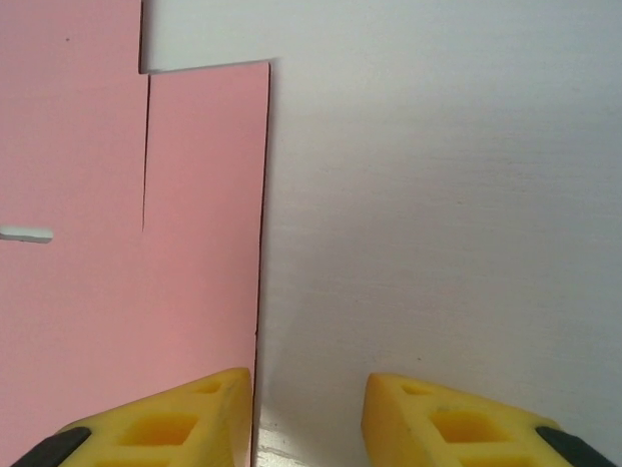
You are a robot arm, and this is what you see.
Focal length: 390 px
Measured from the camera, point 260,208 is 0.097 m away.
Measured from the camera, point 516,219 is 0.079 m away.
The camera sees point 39,413 at a depth of 0.121 m.
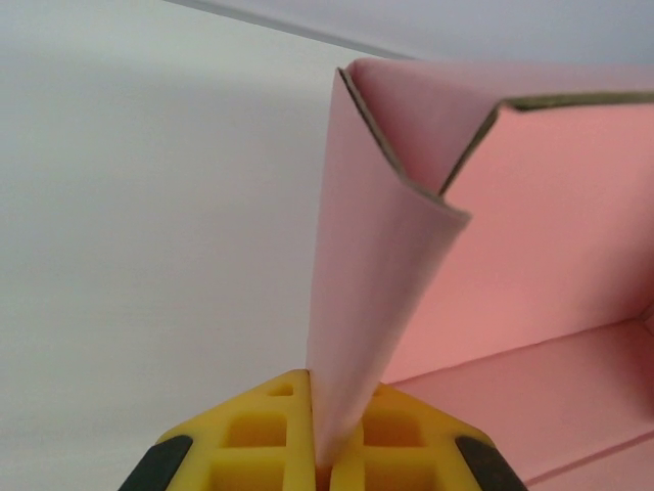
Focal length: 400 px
Measured from the camera, point 112,49 is 0.349 m away.
Measured from the camera, point 143,269 is 0.278 m away.
The camera sees point 290,420 at a depth of 0.069 m.
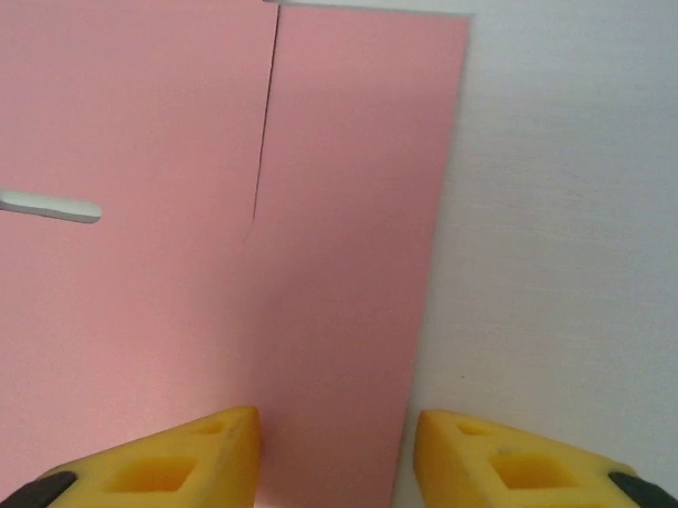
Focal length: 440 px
Measured from the camera, point 207,69 is 0.093 m away.
Measured from the camera, point 652,346 is 0.082 m away.
The camera sees point 364,213 at a depth of 0.087 m.
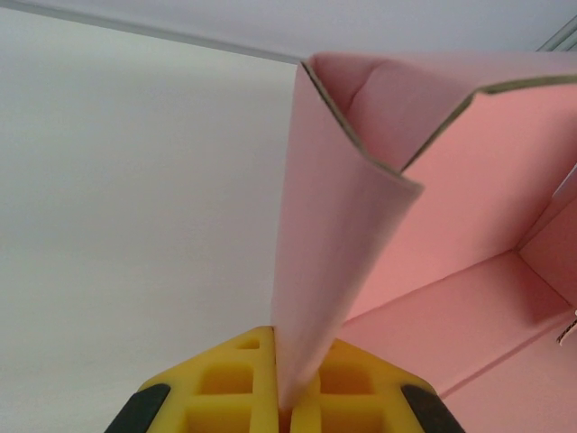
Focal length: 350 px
Measured from the camera, point 275,329 is 0.082 m away.
Measured from the camera, point 241,382 is 0.072 m away.
The camera sees point 144,164 at a depth of 0.358 m.
